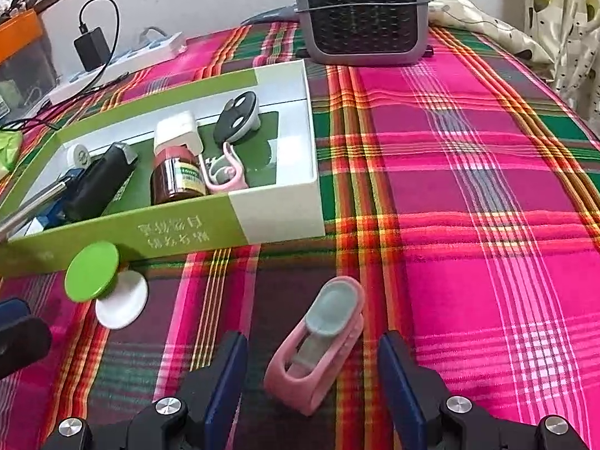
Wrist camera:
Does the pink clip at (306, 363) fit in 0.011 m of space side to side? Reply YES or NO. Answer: NO
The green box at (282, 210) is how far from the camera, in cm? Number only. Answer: 14.7
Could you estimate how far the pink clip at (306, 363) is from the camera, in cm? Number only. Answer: 11.0
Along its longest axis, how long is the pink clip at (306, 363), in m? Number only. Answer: 0.049
